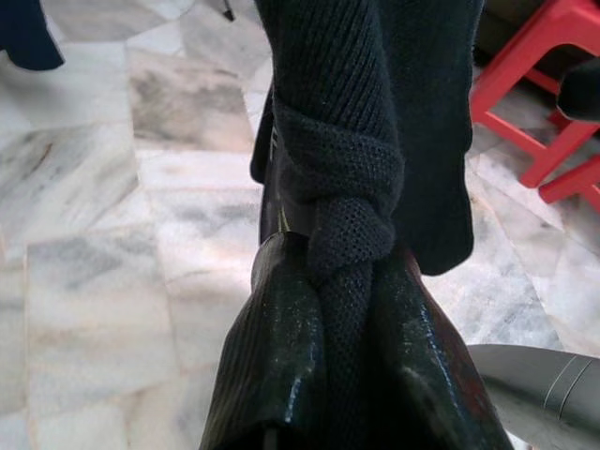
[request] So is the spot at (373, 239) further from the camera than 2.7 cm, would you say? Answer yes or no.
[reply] Yes
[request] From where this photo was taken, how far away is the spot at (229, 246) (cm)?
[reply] 89.7 cm
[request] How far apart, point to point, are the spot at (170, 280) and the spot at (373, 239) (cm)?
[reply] 84.4 cm
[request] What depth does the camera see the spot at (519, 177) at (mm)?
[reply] 1161 mm
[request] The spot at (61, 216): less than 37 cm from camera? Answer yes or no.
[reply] No
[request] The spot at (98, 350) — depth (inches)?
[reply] 29.8 in
